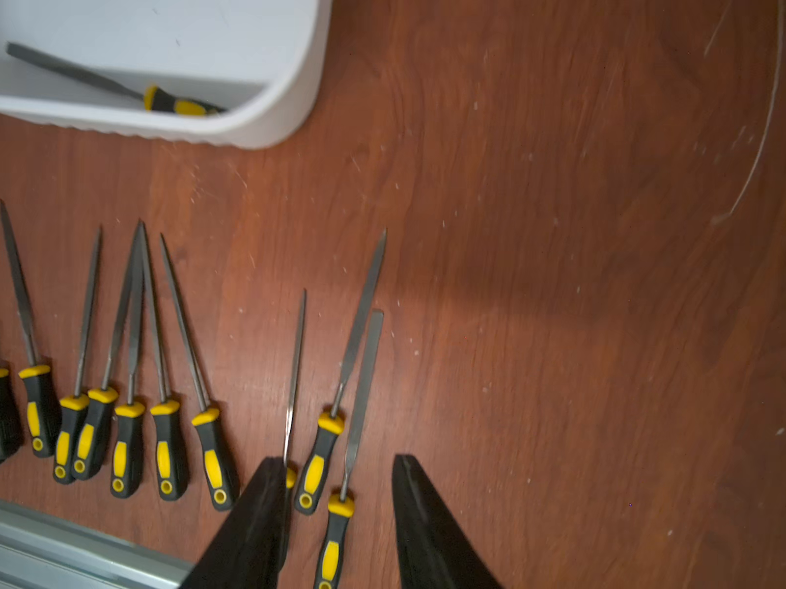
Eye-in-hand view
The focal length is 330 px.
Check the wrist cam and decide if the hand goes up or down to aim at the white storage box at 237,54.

up

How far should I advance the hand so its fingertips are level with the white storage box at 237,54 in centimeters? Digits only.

17.9

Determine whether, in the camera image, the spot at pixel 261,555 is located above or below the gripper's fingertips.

below

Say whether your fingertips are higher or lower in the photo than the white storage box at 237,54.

lower

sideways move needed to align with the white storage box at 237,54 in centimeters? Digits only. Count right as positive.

-6.8

